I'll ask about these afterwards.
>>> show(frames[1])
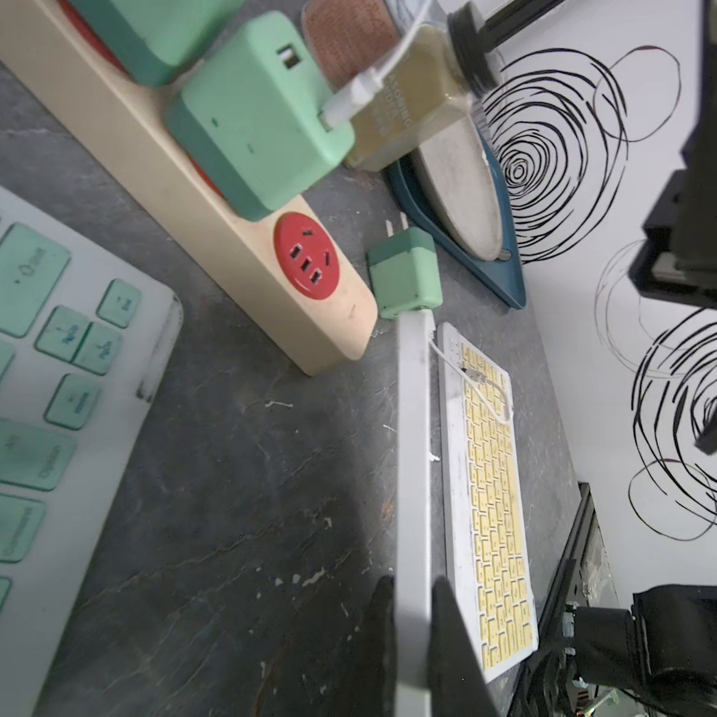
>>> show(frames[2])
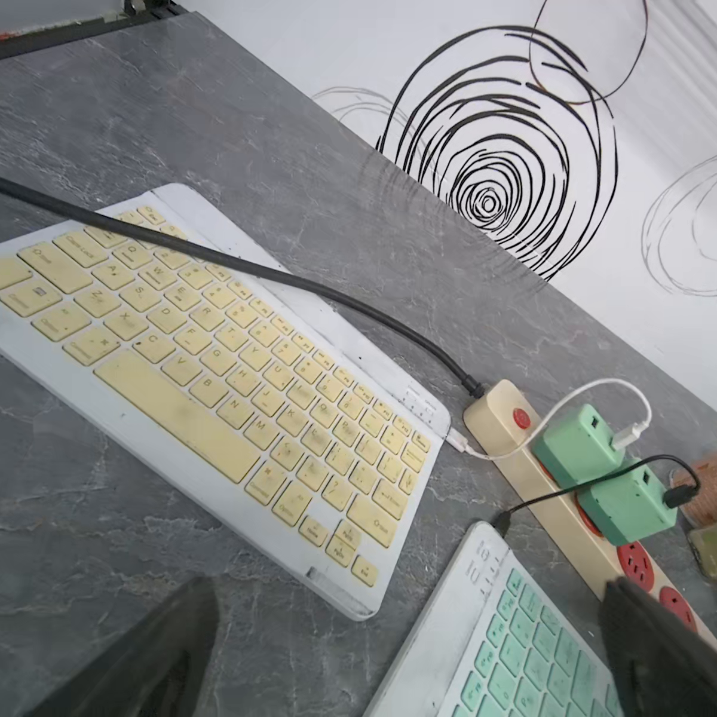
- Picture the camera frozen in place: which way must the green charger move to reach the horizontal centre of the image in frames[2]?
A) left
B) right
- A)
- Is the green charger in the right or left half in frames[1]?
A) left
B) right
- A)
